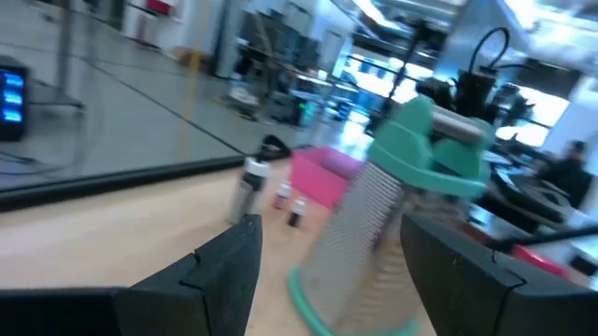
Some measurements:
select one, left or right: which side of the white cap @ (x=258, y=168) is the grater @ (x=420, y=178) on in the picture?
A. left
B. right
B
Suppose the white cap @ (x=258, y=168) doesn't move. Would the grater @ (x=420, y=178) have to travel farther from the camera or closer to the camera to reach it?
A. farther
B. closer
A
